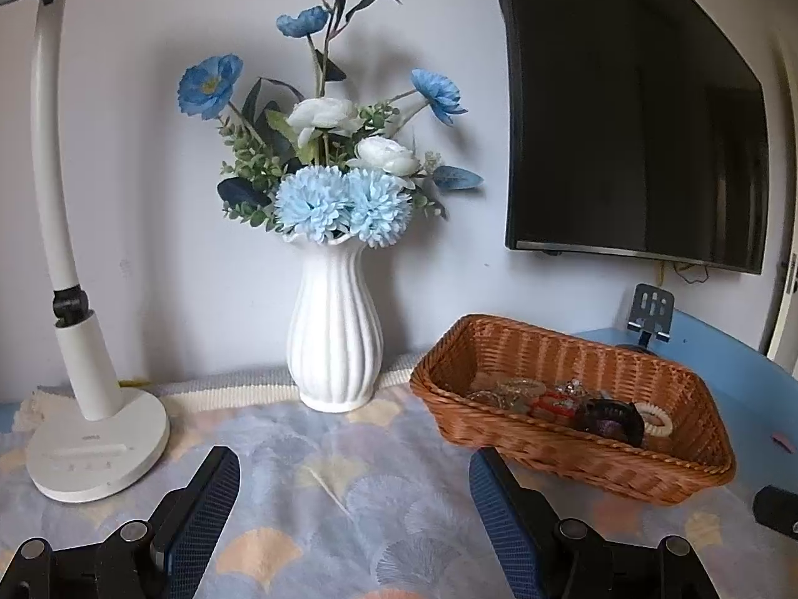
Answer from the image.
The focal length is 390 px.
Give your best guess for how wide the white vase seen at (335, 334) is.
[1] 8 cm
[2] 4 cm
[1]

the wicker basket seen at (498, 345) or the lamp seen at (102, 441) nearer to camera
[1] the wicker basket
[2] the lamp
[2]

What is the depth value of the white vase seen at (335, 334)?
[1] 65 cm
[2] 33 cm
[3] 127 cm
[2]

